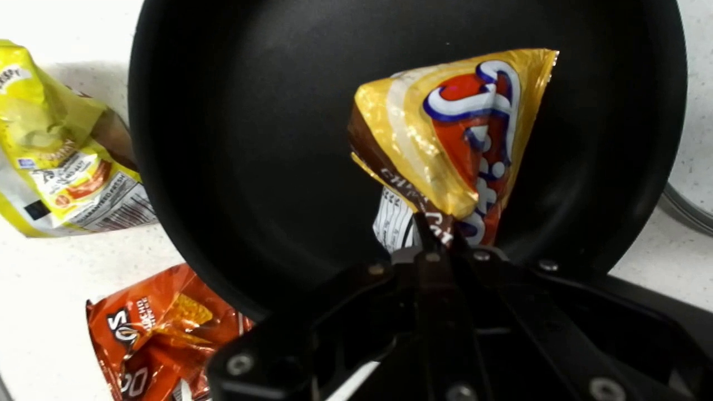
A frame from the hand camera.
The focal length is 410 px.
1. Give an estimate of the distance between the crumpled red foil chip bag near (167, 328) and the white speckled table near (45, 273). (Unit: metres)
0.128 m
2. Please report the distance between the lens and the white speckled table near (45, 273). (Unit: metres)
0.322 m
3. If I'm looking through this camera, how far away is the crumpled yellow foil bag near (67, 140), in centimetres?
22.3 cm
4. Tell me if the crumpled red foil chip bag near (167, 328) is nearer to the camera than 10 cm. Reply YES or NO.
NO
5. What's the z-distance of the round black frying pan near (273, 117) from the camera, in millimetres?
259 mm
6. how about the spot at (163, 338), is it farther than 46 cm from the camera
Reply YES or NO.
NO
